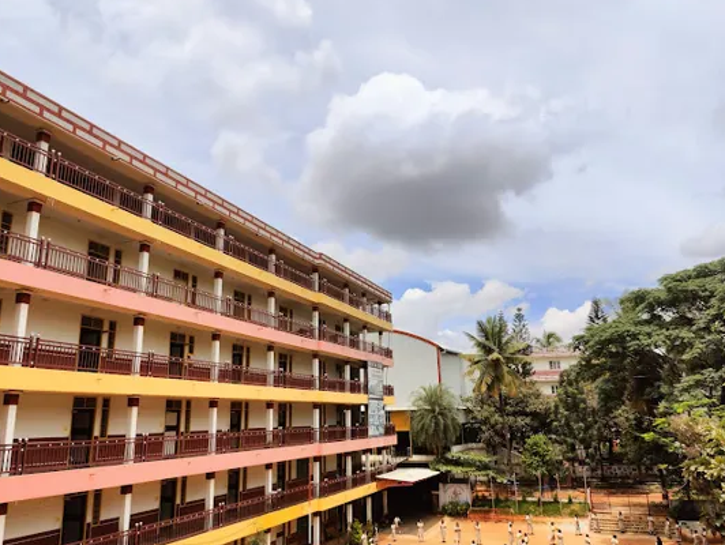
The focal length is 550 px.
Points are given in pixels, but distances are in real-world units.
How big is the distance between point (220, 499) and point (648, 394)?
22197mm

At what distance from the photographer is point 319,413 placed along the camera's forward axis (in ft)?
78.7

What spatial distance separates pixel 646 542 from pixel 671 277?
13.0 m

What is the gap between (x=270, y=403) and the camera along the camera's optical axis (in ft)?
65.7

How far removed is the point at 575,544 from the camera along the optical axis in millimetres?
24444

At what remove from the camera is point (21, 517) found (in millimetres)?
12206

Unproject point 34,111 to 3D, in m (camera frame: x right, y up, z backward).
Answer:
(-7.09, 3.49, -12.10)

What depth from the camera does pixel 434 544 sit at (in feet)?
82.3

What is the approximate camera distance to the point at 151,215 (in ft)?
51.6

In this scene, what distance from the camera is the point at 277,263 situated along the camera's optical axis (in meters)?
21.1

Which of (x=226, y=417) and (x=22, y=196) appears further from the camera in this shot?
(x=226, y=417)

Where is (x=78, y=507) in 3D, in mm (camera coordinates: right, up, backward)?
(-6941, -5753, -13522)

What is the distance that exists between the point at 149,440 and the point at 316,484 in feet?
29.6

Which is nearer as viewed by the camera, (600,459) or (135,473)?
(135,473)

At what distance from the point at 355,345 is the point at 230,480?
9.38m

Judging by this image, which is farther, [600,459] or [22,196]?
[600,459]

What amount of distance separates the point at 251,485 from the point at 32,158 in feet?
42.8

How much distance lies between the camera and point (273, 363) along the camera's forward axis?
69.2 ft

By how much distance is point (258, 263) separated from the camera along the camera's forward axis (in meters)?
20.8

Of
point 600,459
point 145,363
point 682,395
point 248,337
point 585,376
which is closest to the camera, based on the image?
point 145,363

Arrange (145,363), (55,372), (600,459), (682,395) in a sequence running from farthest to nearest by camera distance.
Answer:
1. (600,459)
2. (682,395)
3. (145,363)
4. (55,372)

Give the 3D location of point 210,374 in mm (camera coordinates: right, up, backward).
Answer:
(-4662, -3126, -16929)

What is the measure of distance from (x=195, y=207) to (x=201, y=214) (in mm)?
718
